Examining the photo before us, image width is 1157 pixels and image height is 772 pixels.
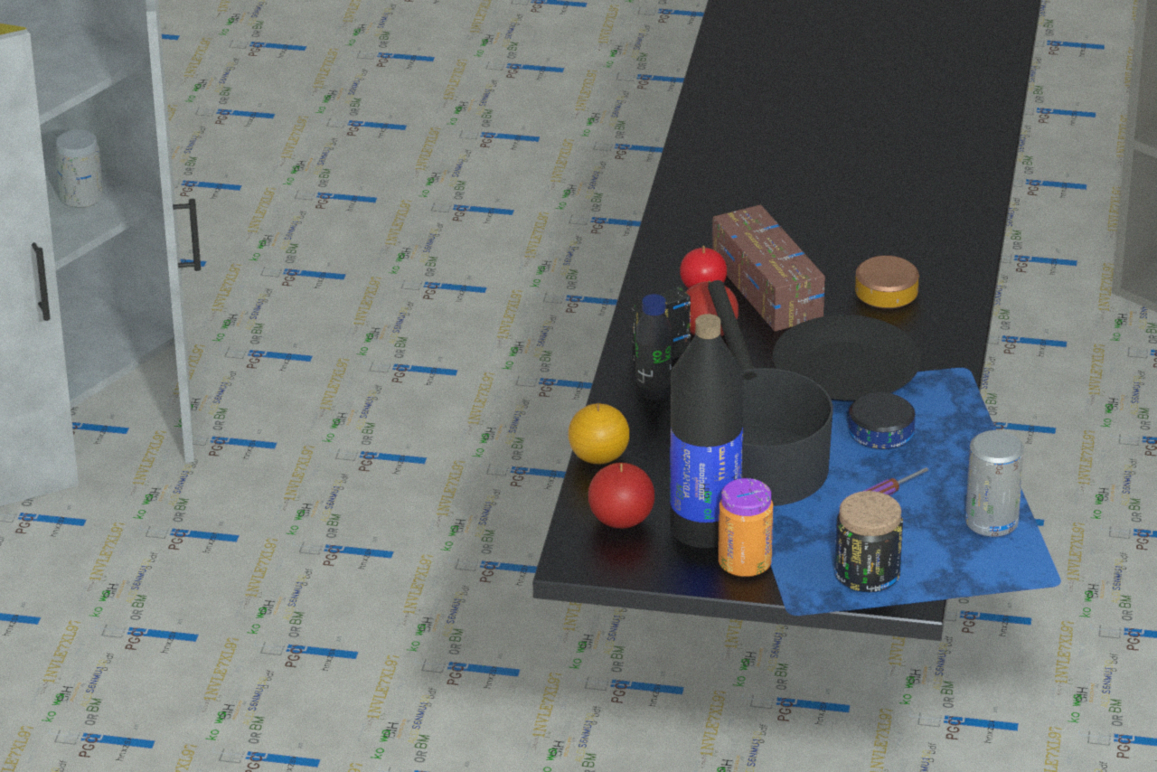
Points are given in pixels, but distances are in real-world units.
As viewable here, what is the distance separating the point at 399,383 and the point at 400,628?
63.5 cm

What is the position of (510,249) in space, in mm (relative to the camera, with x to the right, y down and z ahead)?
(-118, -237, 6502)

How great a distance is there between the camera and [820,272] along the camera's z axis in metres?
5.032

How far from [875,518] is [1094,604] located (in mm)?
1243

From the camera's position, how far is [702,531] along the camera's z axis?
4648 millimetres

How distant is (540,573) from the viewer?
4624 millimetres

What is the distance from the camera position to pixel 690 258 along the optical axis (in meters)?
5.093

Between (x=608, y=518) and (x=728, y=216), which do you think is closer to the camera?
(x=608, y=518)

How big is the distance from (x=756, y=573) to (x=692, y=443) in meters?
0.181

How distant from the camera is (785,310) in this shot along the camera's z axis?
16.506 ft

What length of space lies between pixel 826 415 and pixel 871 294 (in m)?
0.352

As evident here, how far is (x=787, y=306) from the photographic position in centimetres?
502.9

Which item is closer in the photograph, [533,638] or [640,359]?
[640,359]

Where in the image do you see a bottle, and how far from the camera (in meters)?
[704,433], 4.561 meters

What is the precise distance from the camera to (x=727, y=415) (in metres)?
4.553

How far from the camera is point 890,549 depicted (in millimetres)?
4550

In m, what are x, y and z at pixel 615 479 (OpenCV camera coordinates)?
(0.045, 0.116, 4.655)

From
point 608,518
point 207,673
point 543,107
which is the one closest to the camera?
point 608,518
